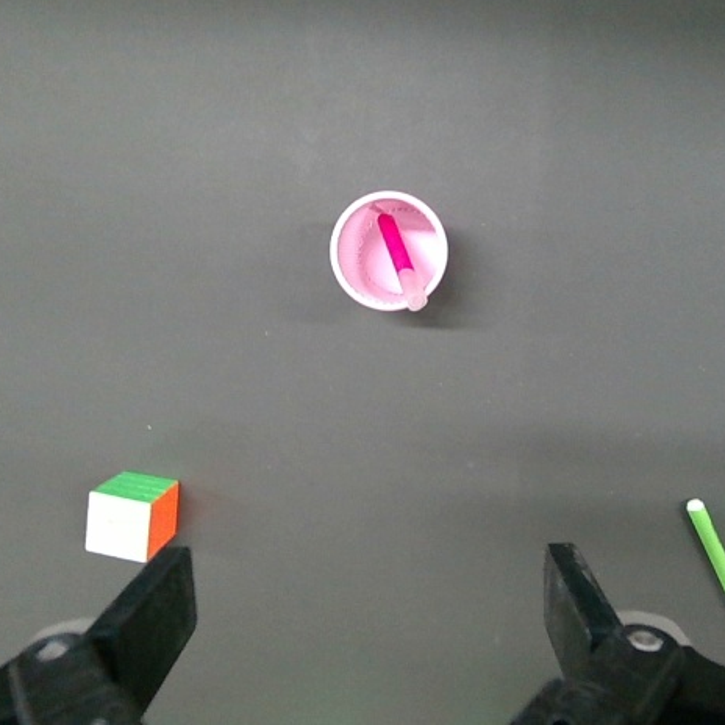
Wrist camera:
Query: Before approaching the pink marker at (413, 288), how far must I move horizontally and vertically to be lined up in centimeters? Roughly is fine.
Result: right: 1 cm; up: 9 cm
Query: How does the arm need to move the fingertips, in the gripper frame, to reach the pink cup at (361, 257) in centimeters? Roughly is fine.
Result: left: 3 cm; up: 12 cm; forward: 38 cm
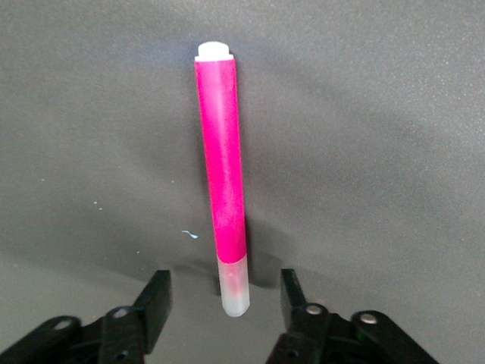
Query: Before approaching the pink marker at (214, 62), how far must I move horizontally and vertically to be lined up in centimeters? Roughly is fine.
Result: left: 0 cm; up: 11 cm
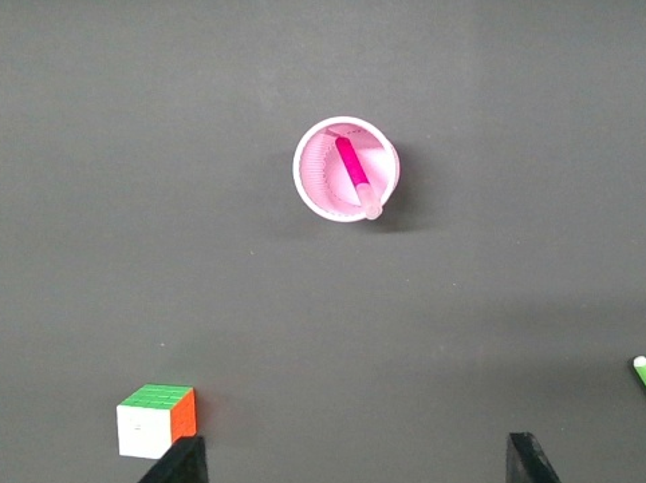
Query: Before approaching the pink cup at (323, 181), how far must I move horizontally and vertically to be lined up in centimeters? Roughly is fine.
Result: left: 6 cm; up: 12 cm
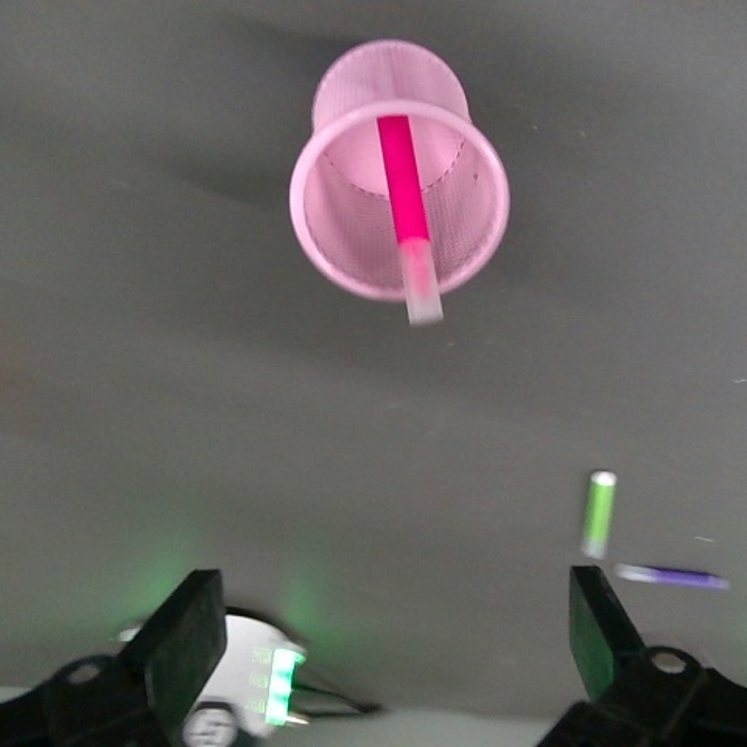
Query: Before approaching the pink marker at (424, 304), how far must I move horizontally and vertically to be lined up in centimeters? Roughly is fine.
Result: right: 0 cm; up: 9 cm
